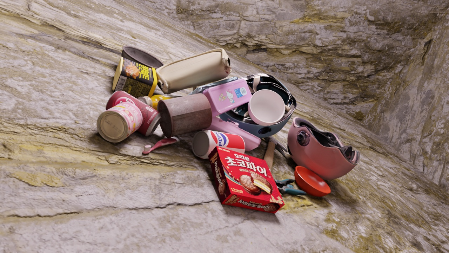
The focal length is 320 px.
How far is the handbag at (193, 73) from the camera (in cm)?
93.9
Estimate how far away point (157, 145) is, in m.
0.714
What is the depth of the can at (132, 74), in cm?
90.4
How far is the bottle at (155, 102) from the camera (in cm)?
88.0
